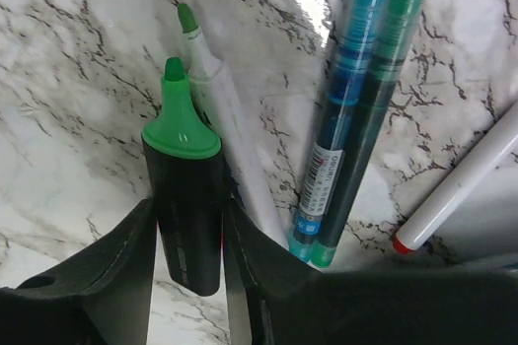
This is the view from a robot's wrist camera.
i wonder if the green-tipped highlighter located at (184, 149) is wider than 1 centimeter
yes
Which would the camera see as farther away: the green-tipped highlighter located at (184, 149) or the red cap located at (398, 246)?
the red cap
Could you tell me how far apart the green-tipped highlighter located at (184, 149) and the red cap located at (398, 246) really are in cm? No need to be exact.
10 centimeters
